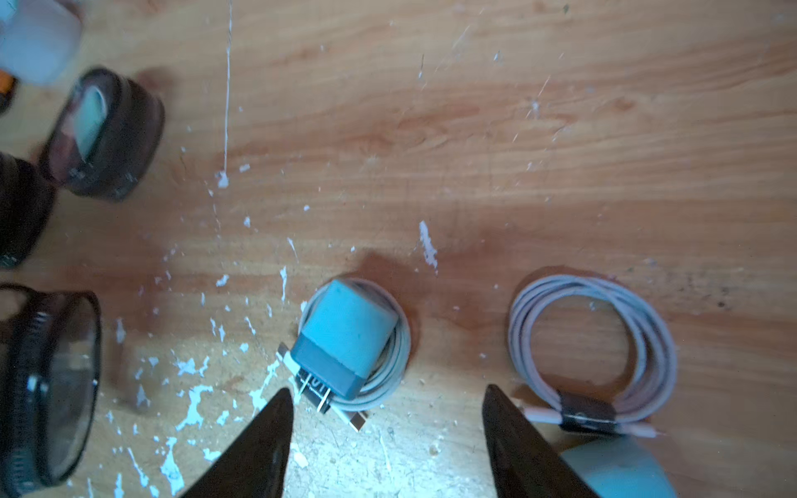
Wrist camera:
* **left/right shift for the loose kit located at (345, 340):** 2.4 centimeters left
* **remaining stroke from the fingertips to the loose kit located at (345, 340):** 4.3 centimeters
